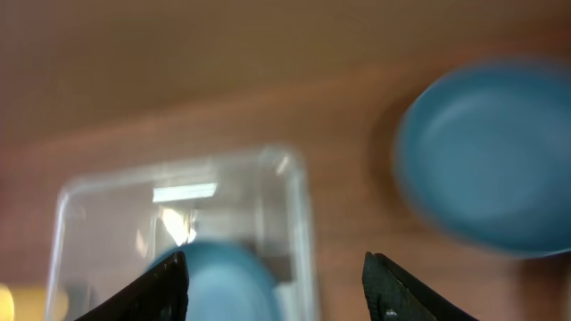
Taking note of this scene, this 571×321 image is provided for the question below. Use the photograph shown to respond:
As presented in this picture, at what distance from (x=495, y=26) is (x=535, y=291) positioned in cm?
29.8

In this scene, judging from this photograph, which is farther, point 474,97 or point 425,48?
point 425,48

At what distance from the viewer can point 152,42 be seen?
0.33m

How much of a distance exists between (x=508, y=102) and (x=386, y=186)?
0.17 m

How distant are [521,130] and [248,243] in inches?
13.83

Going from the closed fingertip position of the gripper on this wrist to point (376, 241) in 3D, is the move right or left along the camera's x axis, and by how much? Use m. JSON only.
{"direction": "right", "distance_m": 0.110}

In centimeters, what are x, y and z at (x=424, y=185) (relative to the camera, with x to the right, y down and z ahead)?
(16.3, 2.9, 33.3)

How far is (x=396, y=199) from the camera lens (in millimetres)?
347

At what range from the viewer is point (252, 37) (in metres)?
0.34

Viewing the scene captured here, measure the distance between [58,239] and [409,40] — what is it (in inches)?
18.37

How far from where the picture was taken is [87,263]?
1.449 feet

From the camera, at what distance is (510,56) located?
35.4cm

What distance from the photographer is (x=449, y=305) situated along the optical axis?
0.199ft

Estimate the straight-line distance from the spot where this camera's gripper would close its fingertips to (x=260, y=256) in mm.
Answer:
288

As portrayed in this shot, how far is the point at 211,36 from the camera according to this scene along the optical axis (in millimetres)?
332

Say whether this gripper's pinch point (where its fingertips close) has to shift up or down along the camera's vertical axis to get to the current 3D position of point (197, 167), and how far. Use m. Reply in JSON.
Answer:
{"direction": "up", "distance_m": 0.028}

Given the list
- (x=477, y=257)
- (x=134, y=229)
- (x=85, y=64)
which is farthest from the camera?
(x=134, y=229)

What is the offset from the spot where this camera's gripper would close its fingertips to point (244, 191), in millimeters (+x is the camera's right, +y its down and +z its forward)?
(-46, 4, 258)

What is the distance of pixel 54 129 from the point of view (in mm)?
523

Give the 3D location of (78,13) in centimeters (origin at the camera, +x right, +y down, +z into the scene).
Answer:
(-20.3, -14.5, 28.5)

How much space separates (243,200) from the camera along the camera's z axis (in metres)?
0.39

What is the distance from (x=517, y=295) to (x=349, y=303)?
0.17 m

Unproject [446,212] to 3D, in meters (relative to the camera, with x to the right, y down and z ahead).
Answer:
(0.185, 0.060, 0.324)

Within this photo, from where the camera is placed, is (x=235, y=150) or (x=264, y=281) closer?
(x=264, y=281)

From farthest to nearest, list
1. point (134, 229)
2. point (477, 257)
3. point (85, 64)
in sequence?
point (134, 229)
point (85, 64)
point (477, 257)

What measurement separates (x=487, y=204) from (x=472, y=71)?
0.15 metres
